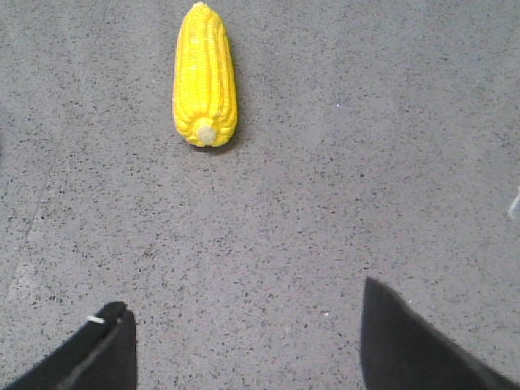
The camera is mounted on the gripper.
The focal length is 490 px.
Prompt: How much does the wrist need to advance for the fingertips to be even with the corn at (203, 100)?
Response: 26.6 centimeters.

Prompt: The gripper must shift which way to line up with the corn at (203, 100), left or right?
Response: Left.

